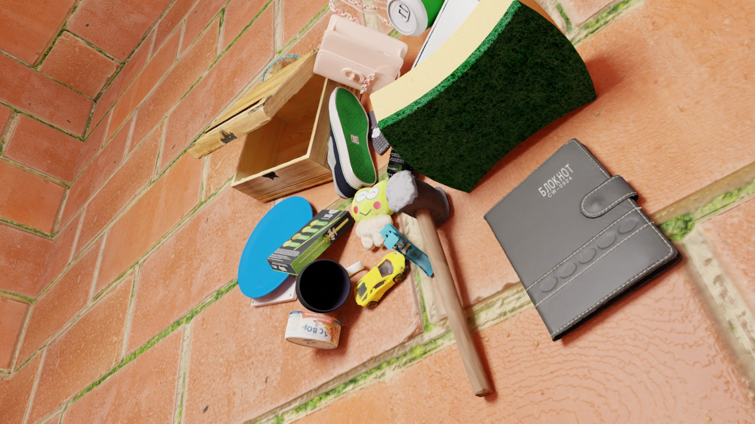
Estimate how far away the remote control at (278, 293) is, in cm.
104.8
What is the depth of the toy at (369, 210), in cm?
90.1
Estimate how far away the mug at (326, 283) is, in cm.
88.8
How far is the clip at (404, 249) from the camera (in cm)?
80.1
